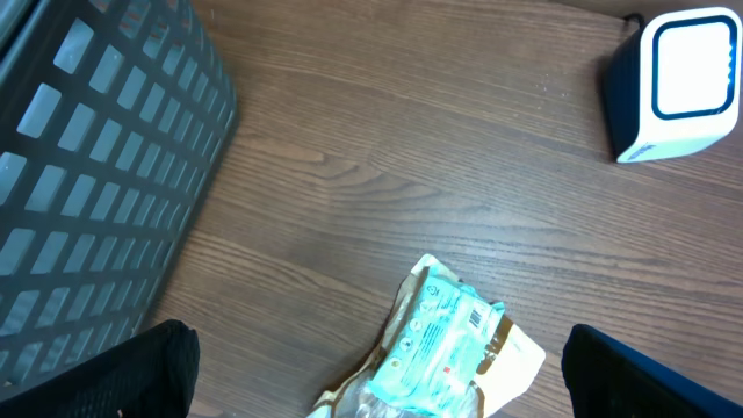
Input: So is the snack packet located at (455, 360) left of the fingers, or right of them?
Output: Right
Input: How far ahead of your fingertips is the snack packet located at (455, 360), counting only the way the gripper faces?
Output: ~6.7 inches
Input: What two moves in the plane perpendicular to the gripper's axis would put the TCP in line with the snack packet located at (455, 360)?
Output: 2.9 inches to the right, then 7.6 inches down
